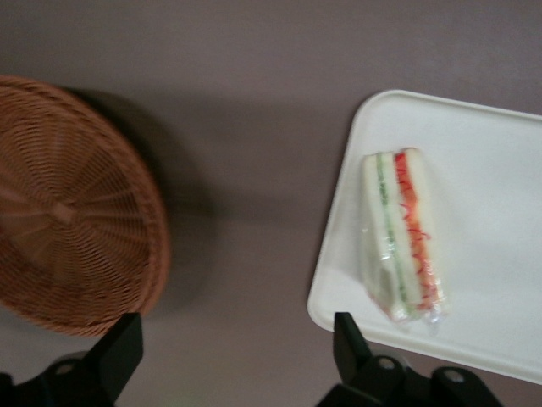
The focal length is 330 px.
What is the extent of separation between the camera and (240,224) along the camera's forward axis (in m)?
0.37

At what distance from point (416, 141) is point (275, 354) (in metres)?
0.31

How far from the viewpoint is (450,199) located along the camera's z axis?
315 mm

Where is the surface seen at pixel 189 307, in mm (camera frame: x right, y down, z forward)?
(-108, 127, 421)

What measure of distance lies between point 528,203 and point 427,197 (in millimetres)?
103

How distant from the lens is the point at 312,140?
1.050 feet

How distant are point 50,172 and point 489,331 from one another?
51.6cm

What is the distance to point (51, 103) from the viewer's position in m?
0.29

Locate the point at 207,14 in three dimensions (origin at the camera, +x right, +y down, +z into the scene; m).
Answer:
(-0.059, -0.175, 0.296)

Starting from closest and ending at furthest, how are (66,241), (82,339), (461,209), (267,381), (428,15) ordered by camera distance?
(428,15) < (461,209) < (66,241) < (267,381) < (82,339)

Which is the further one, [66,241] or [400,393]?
[66,241]

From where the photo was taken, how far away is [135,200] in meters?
0.36

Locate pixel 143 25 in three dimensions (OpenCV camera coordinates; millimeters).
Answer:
(-123, -173, 310)

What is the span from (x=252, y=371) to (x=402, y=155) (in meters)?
0.34

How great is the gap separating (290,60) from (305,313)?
0.910 ft

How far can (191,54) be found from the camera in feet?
1.02

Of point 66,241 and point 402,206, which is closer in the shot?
point 402,206

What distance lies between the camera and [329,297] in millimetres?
375

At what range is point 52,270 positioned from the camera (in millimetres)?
421

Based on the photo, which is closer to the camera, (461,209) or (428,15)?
(428,15)

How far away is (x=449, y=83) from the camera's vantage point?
282mm

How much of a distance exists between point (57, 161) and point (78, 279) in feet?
0.51

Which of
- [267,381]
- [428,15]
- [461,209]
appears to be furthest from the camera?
[267,381]
